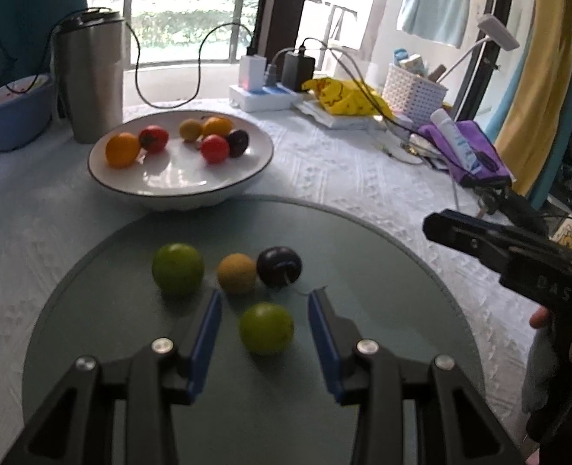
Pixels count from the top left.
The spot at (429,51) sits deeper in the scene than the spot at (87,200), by 1016 mm.
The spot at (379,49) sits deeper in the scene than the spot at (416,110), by 1277 mm.
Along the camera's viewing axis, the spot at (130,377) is 57 mm out.
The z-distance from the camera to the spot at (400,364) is 75 mm.
